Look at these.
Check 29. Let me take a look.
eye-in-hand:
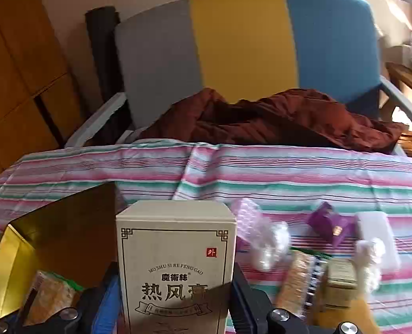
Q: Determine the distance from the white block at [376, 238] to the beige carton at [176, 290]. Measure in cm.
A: 25.8 centimeters
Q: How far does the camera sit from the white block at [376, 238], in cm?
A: 22.8 centimeters
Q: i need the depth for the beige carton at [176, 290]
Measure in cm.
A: 9.2 centimeters
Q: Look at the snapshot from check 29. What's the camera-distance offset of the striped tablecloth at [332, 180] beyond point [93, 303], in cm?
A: 31.7 centimeters
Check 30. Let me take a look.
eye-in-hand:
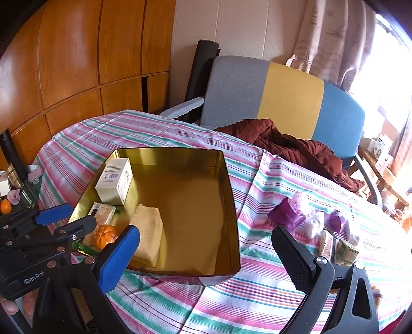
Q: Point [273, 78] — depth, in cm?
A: 76.3 centimeters
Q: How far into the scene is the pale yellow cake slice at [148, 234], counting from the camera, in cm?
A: 19.9 centimeters
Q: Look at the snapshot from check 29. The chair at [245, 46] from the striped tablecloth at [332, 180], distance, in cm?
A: 67.8 centimeters
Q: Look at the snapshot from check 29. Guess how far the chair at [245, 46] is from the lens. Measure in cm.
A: 85.5 centimeters
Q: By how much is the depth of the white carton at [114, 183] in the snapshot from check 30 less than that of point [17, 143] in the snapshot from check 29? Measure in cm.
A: 66.8 centimeters
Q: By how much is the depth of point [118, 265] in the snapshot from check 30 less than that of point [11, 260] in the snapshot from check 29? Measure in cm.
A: 26.7 centimeters
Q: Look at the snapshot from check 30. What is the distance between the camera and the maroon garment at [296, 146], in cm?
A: 54.5 centimeters
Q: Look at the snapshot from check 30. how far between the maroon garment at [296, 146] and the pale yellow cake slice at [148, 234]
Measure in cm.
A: 59.7 centimeters
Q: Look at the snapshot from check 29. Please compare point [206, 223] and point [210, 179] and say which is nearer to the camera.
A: point [206, 223]
